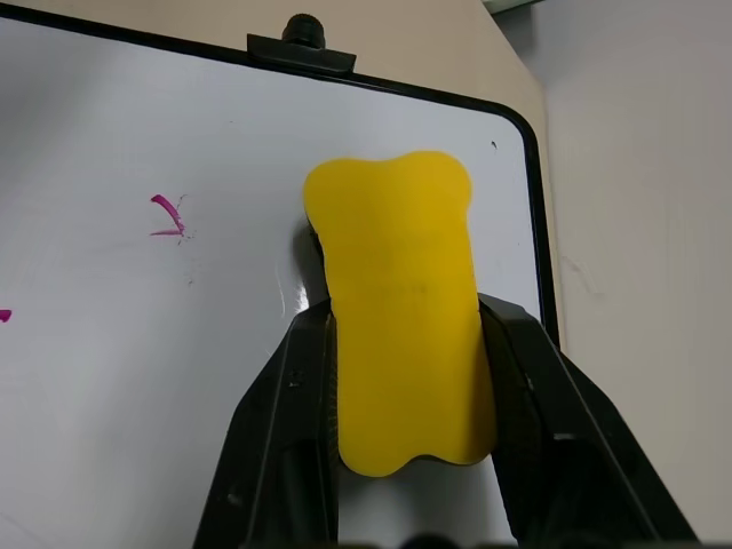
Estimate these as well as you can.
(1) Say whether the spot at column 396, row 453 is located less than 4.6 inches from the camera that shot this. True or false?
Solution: true
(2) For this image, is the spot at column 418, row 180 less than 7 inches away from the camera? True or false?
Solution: true
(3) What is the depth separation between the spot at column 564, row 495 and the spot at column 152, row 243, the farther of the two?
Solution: about 1.5 inches
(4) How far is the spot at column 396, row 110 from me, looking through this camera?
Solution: about 5.1 inches
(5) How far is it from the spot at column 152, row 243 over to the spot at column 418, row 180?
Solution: about 2.4 inches
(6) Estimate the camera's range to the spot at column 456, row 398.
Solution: about 3.3 inches
